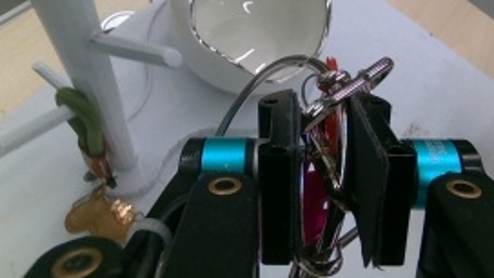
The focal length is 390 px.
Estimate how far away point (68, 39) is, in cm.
14.9
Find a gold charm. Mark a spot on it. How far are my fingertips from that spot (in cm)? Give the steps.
Where the fingertips would meet: pixel (319, 127), depth ≈ 11.2 cm
Gold charm: pixel (100, 215), depth ≈ 28.7 cm
Ahead = object depth - fingertip depth = 28.7 - 11.2 = 17.5 cm
Right of the fingertips ≈ -14.3 cm
Down from the fingertips ≈ 7.5 cm
Total distance = √(ahead² + right² + down²) = √(17.5² + (-14.3)² + 7.5²) = 23.8 cm
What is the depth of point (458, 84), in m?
0.451
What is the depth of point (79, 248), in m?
0.060
